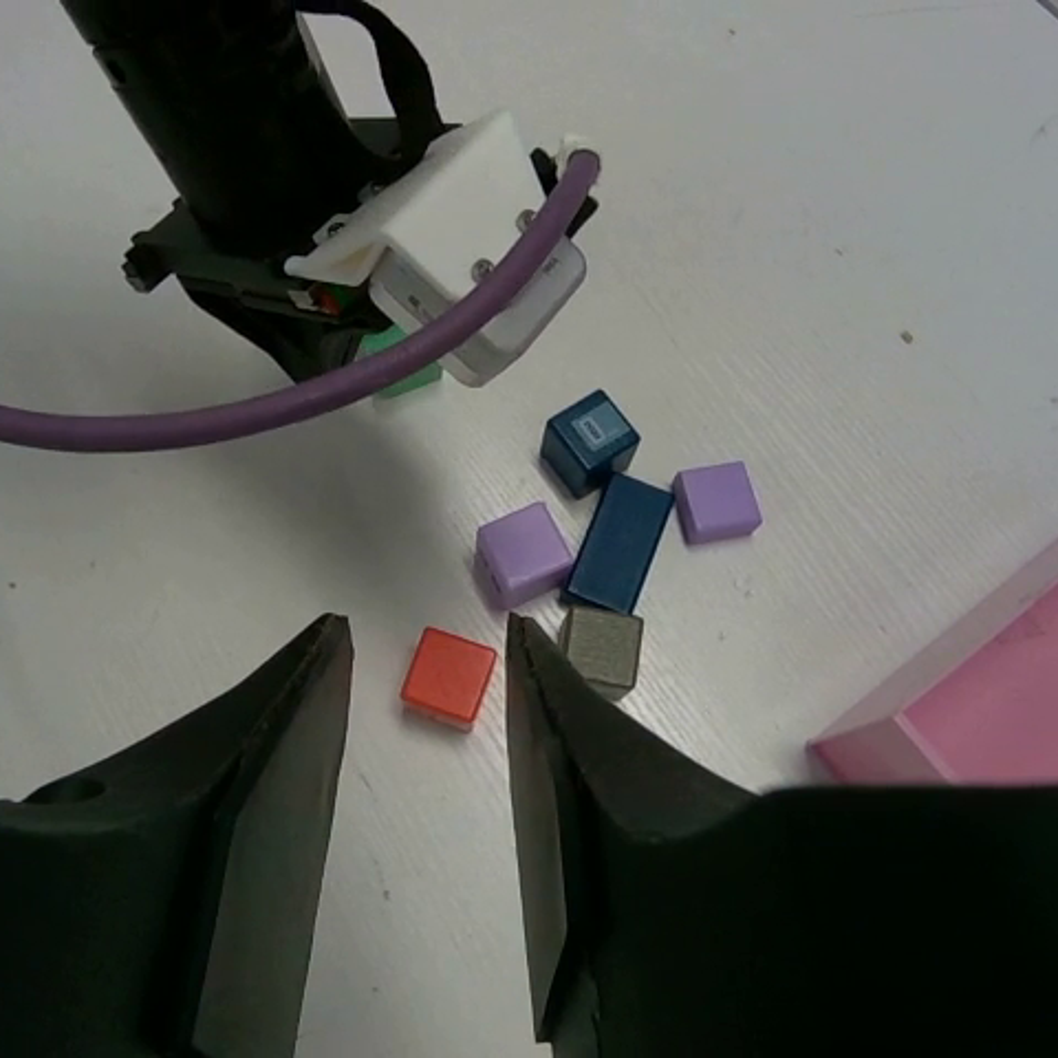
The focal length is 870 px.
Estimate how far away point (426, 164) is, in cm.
22.7
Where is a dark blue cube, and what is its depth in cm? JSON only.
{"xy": [631, 516], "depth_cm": 36.4}
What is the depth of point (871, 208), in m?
0.440
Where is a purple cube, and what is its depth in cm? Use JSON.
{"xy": [715, 497], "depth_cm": 36.8}
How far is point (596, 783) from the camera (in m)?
0.079
